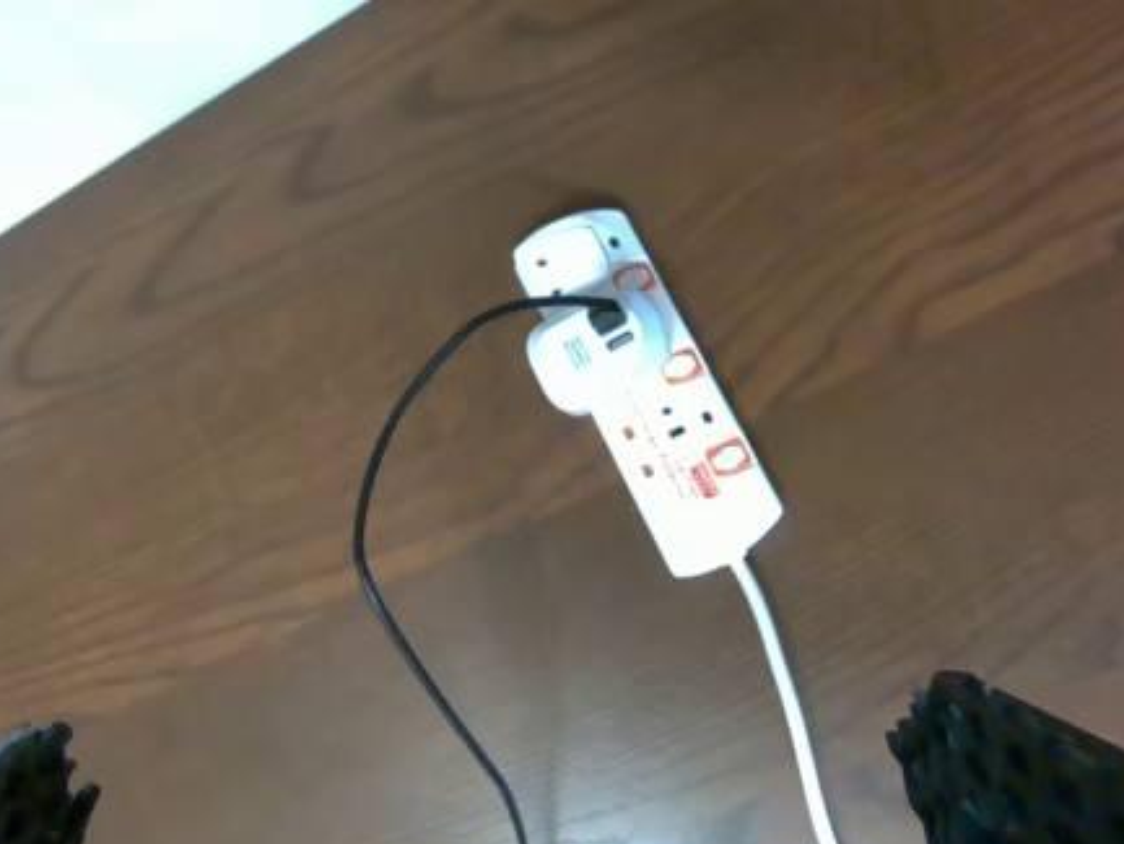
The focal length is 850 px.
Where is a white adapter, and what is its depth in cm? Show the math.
Location: (619, 364)
Opposite edges: (544, 226), (727, 564)
Size in pixels = sqrt((727 - 544)^2 + (564 - 226)^2) = 384 px
Actual size ≈ 20.7 cm
Depth = focal length * actual size / size in pixels = 850 * 20.7 / 384 = 45.8 cm
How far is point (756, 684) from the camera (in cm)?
44.2
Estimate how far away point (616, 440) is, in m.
0.451
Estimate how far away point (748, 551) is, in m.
0.449
